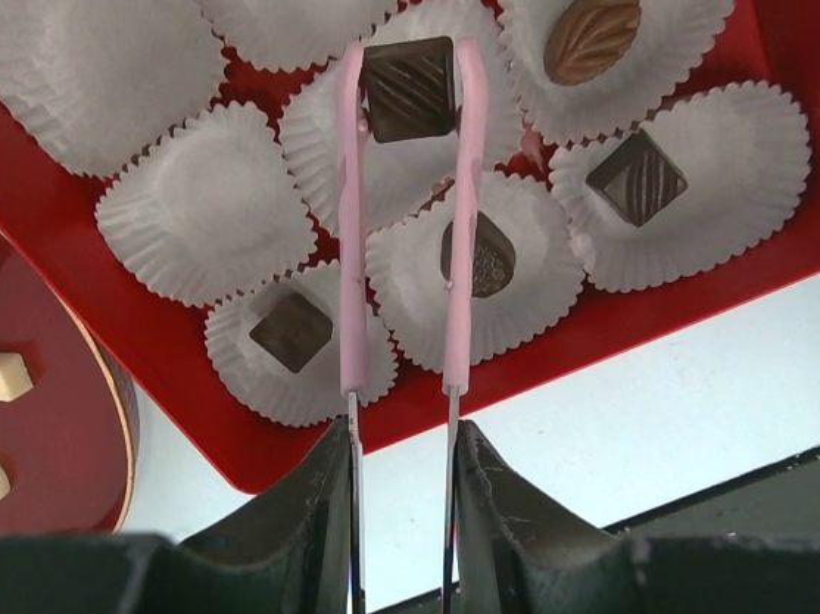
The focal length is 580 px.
Query: Would you mind estimating how wide the dark brown chocolate cube at (405, 74) is (centimetres)?
Result: 2.4 centimetres wide.
Query: Compute the norm of the vector from the red box at (806, 44) to the dark brown chocolate cube at (405, 74). Use centimetres.
Result: It comes to 12.0 centimetres.
Query: Range to the red box (centimetres)?
Result: Depth: 16.9 centimetres.
Query: So which is further, the dark brown chocolate cube at (405, 74) or the red plate at (59, 440)?
Result: I think the red plate.
